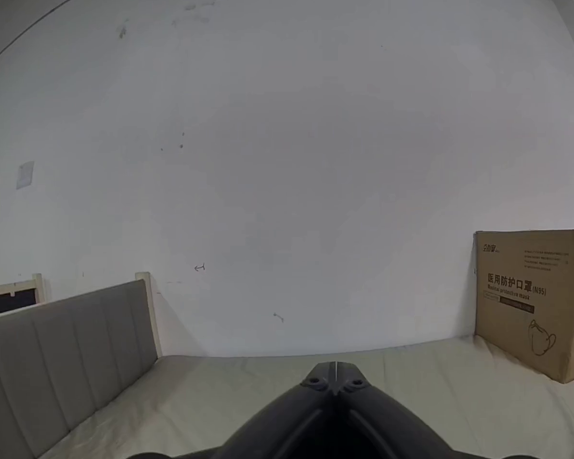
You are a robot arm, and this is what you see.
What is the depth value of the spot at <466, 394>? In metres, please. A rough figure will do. Approximately 0.57 m.
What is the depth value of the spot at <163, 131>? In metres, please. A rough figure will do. Approximately 1.20 m.
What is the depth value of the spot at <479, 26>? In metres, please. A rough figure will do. Approximately 1.06 m.
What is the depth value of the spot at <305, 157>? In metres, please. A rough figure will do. Approximately 1.13 m.
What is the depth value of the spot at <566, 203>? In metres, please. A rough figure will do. Approximately 0.98 m.
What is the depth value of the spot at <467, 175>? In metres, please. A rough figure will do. Approximately 1.06 m.
